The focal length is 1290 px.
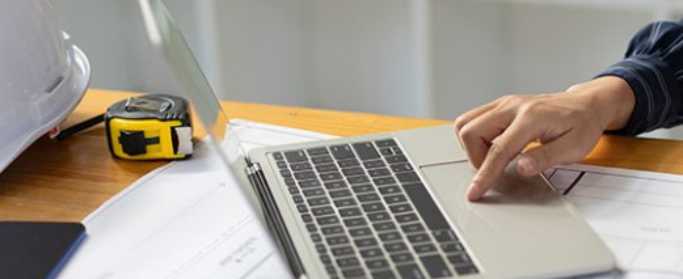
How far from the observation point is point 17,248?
1.10 meters

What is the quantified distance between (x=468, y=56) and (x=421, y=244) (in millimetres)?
1555

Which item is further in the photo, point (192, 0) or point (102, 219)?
point (192, 0)

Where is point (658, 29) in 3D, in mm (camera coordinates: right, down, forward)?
(357, -124, 1434)

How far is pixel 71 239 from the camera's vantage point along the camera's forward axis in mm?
1109

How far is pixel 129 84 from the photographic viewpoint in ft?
10.1

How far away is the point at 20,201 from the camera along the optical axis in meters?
1.22

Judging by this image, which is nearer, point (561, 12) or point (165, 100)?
point (165, 100)

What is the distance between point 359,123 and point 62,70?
0.31 m

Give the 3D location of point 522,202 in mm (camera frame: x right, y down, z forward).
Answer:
(157, 54, 1110)

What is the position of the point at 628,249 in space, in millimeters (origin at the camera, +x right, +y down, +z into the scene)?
(231, 89, 1026)

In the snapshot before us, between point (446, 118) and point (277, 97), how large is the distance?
45 cm

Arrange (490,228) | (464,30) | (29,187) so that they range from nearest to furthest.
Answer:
(490,228) < (29,187) < (464,30)

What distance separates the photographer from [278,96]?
2816 mm

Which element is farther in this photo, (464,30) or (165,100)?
(464,30)

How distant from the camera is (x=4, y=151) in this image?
1.25 m

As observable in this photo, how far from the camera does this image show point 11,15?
1244 millimetres

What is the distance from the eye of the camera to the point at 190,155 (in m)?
1.29

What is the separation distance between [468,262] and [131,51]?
84.8 inches

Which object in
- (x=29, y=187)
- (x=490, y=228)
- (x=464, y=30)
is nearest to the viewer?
(x=490, y=228)

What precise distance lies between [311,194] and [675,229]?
1.05 ft

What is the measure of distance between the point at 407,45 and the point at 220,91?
0.41m

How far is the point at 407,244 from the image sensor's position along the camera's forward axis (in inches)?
40.9
